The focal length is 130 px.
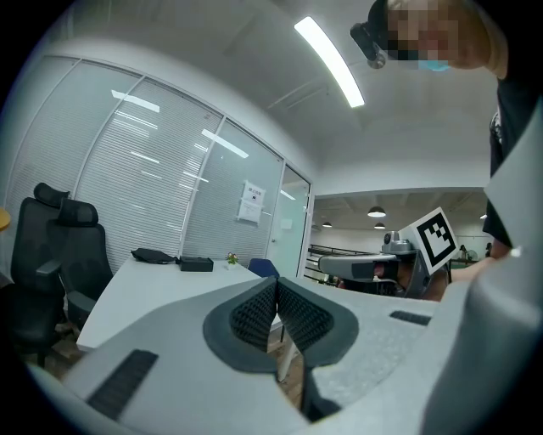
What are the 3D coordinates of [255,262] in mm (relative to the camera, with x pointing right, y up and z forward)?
(-192, -519, 1366)

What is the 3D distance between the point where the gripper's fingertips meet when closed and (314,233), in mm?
6477

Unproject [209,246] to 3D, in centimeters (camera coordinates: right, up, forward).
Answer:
(-64.5, -30.9, 119.6)

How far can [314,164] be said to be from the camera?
2.59m

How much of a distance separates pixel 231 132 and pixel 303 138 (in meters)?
1.60

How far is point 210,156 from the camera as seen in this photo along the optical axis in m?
1.18

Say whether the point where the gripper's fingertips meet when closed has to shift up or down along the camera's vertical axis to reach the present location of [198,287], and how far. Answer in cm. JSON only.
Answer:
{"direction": "down", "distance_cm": 34.6}

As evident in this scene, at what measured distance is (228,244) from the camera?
4.403 ft

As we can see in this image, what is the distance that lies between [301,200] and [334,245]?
175.21 inches

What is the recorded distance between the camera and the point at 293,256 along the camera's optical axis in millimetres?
2228

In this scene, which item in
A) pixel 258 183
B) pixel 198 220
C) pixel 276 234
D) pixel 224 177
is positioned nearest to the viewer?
pixel 198 220

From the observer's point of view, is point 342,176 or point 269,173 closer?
point 269,173

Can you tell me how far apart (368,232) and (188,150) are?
6366mm

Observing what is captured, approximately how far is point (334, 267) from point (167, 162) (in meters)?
1.37

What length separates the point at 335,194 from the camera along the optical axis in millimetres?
2340

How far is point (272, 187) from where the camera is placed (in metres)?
1.79

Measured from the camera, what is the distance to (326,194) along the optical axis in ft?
7.97

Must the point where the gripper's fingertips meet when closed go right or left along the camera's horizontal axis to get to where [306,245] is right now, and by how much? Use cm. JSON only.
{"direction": "right", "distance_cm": 64.3}

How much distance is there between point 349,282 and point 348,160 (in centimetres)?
278.6

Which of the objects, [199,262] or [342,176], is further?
[342,176]

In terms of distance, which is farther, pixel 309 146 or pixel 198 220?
pixel 309 146

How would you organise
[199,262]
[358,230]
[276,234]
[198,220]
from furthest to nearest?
[358,230] → [276,234] → [198,220] → [199,262]

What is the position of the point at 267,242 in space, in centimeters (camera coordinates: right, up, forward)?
(-7.4, -36.1, 172.8)

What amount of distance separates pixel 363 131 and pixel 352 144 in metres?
0.42

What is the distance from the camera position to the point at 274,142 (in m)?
1.79

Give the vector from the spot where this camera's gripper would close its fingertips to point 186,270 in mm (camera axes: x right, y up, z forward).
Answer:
(-615, -327, 647)

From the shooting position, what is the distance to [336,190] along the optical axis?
229.8 cm
